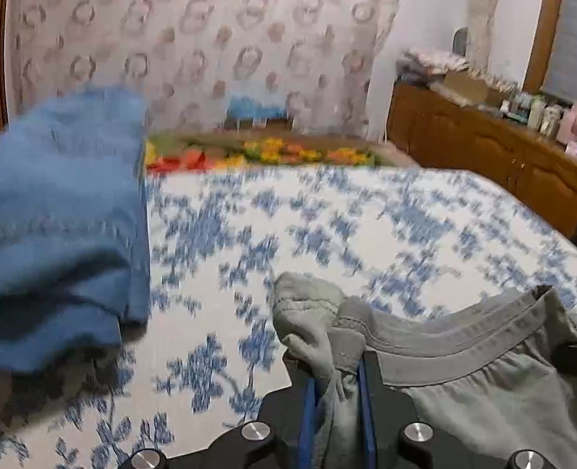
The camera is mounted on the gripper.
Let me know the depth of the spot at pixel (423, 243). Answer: 33.0 cm
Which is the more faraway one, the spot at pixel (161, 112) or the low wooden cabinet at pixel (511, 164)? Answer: The spot at pixel (161, 112)
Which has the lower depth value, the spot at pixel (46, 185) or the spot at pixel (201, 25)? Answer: The spot at pixel (46, 185)
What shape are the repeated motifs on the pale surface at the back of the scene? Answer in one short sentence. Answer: They are roughly ring-shaped.
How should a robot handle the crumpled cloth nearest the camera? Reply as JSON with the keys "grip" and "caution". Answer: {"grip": "pinch a bunched fold gently but firmly", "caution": "lift slowly so the fabric does not snag or drag the tablecloth"}
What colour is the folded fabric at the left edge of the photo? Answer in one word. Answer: Blue
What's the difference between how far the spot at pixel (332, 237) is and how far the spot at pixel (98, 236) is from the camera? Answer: 13.9 cm
